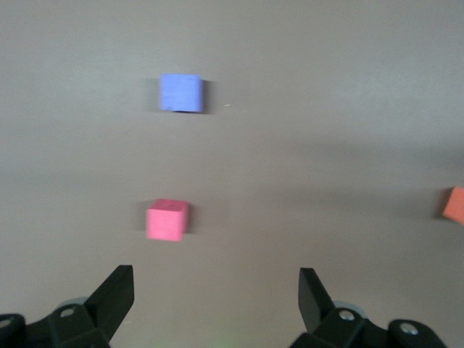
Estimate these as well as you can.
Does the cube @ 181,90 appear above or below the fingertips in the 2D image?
above
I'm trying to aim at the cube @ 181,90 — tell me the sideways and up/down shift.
left: 0.078 m and up: 0.179 m
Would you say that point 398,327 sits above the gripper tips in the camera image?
no
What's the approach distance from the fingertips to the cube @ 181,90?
about 0.319 m
